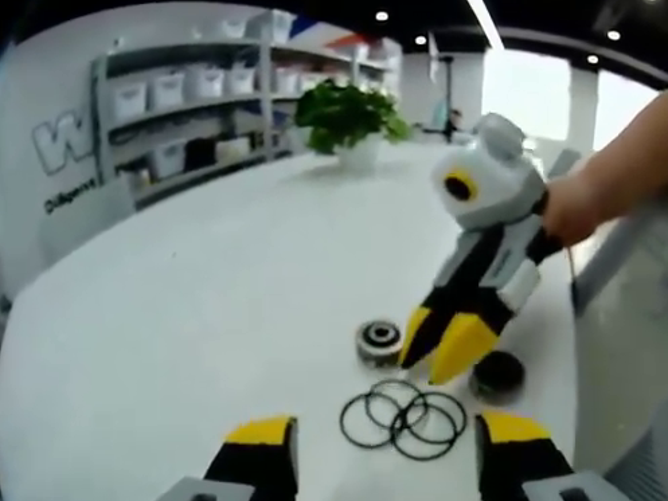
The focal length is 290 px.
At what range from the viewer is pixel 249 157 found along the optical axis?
96.28 inches

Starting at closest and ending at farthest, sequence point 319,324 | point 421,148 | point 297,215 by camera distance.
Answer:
1. point 319,324
2. point 297,215
3. point 421,148

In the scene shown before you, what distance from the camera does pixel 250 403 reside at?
7.53 inches

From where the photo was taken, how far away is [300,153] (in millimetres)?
1472

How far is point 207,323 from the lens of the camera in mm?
286

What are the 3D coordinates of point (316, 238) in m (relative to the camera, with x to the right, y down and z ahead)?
(-0.028, -0.019, 0.452)

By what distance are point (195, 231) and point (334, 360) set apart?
472mm

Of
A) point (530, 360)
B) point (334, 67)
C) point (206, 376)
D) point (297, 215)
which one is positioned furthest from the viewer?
point (334, 67)

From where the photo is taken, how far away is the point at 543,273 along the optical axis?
1.000ft

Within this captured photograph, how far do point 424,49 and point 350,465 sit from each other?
5.767 m

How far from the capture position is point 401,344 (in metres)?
0.210

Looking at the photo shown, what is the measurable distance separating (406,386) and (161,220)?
0.768 m

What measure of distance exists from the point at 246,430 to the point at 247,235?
0.437m

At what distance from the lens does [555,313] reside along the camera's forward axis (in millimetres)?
234

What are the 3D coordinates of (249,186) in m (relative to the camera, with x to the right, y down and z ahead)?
(-0.282, -0.215, 0.901)

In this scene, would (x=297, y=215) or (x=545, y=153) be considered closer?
(x=297, y=215)

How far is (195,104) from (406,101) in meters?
4.050

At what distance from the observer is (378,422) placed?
0.545 feet

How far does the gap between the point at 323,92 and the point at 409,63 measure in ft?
16.001

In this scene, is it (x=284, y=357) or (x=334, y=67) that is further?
(x=334, y=67)

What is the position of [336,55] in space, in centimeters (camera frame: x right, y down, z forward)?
(-7.1, -231.4, 282.2)

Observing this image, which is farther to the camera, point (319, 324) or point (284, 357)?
point (319, 324)

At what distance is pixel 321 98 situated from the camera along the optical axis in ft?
2.756
